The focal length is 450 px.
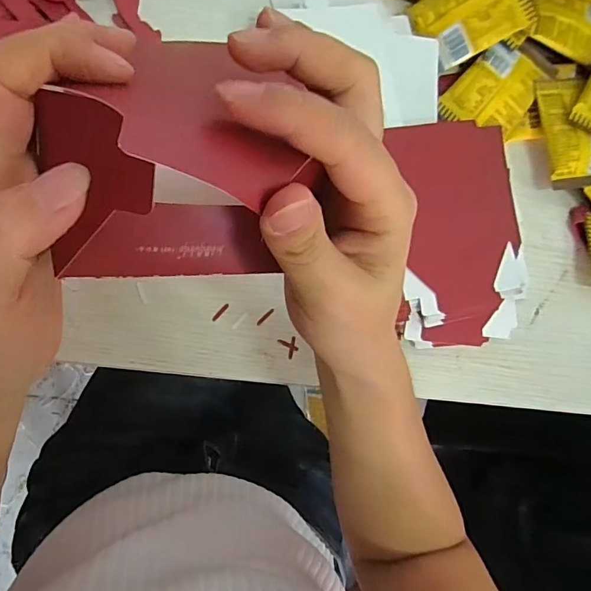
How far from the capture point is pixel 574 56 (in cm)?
44.4

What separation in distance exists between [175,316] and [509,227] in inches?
11.50

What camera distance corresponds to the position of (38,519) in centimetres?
39.8

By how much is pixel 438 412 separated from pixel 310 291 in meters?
0.70

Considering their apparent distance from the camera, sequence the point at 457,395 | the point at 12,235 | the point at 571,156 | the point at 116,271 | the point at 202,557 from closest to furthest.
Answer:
the point at 12,235 → the point at 116,271 → the point at 202,557 → the point at 457,395 → the point at 571,156

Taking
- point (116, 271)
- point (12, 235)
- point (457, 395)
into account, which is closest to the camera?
point (12, 235)

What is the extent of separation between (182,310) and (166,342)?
27 mm

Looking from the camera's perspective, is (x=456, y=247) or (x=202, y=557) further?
(x=456, y=247)

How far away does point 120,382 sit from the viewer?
44.1 centimetres

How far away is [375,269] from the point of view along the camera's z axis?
16.6cm

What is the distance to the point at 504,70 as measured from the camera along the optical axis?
1.398 ft

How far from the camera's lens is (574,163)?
432 mm

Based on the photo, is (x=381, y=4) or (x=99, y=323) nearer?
(x=99, y=323)

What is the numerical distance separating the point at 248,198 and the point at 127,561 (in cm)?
24.4

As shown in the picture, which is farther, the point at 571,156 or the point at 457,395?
the point at 571,156

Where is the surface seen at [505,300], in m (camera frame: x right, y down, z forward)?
(0.162, 0.006, 0.394)

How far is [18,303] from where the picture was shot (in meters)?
0.12

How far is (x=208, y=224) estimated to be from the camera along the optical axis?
0.17 meters

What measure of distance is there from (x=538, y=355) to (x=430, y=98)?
0.769 ft

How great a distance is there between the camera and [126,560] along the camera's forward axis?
253mm

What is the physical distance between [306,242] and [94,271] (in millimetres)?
79

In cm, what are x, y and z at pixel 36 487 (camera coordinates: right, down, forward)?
(-26.7, 19.9, 42.1)

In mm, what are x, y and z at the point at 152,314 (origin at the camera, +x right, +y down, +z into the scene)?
(-106, 15, 318)
